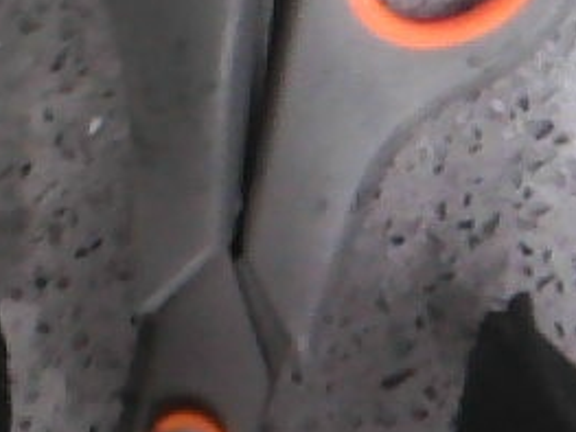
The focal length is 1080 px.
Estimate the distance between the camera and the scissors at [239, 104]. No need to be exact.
Its depth is about 12 centimeters.

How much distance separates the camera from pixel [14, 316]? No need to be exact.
14 centimeters.

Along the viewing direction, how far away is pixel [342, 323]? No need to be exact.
14 centimeters, roughly.

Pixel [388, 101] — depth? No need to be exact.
About 12 centimeters.

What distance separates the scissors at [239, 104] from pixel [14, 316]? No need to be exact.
Estimated: 4 centimeters.

